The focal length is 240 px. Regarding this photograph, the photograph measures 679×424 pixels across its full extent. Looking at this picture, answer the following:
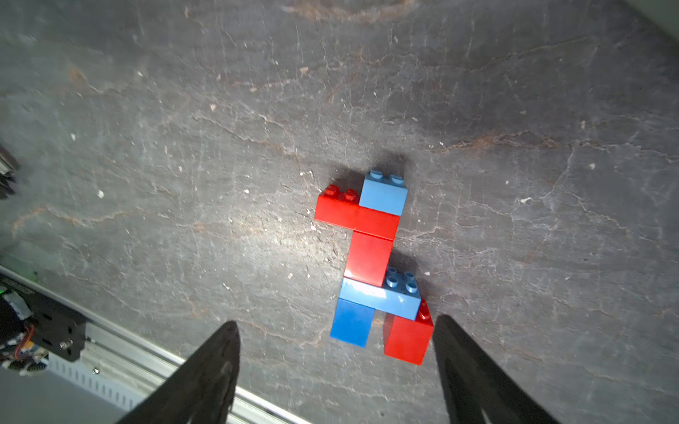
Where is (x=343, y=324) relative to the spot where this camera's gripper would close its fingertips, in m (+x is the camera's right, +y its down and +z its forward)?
(0.008, 0.045, 0.110)

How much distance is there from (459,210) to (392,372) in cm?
17.0

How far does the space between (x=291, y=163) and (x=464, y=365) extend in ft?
0.593

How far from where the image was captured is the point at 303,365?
262mm

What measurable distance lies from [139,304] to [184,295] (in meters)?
0.067

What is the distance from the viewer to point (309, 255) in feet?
0.759

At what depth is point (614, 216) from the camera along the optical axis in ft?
0.595

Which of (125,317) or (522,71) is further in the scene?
(125,317)

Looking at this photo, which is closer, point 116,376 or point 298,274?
point 298,274

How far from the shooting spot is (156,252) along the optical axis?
0.262 meters

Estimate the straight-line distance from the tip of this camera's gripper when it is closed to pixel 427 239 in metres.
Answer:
0.142

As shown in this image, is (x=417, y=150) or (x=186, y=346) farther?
(x=186, y=346)

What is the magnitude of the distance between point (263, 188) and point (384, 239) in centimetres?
12.0

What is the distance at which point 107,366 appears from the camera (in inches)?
12.47

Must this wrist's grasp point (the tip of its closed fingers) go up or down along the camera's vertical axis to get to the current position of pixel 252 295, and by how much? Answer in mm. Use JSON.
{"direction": "down", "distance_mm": 39}

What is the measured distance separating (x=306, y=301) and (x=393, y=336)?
0.090 metres

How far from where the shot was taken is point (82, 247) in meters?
0.280

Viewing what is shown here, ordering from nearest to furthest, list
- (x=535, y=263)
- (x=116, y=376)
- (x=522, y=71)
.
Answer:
(x=522, y=71) < (x=535, y=263) < (x=116, y=376)

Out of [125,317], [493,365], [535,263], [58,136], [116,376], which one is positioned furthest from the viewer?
[116,376]

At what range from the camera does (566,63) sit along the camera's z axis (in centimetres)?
16.5

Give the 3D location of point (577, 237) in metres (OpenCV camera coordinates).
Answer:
(0.194, 0.024, 0.189)

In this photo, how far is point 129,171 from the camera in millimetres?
245

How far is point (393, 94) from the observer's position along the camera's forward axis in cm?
18.8

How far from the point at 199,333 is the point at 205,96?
0.796 feet

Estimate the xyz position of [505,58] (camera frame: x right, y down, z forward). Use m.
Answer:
(0.123, -0.099, 0.170)

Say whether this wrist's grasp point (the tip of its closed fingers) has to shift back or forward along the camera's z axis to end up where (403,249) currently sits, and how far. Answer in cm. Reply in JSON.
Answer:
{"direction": "forward", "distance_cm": 11.9}

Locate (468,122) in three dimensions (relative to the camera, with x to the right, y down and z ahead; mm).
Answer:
(104, -60, 184)
